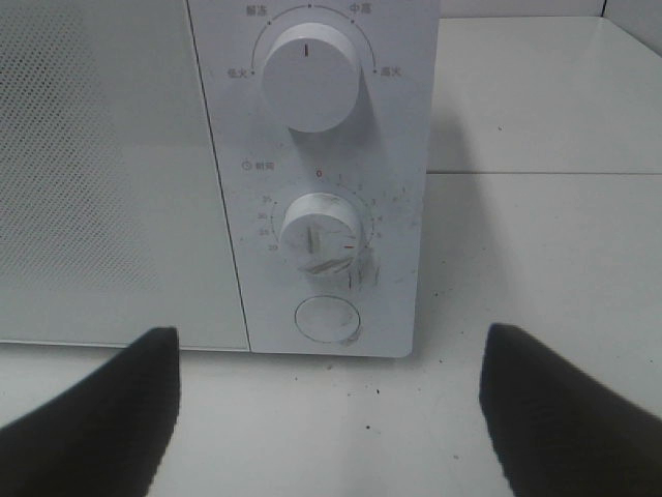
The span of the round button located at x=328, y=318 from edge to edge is 35 millimeters.
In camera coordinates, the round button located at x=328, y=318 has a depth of 283 millimeters.
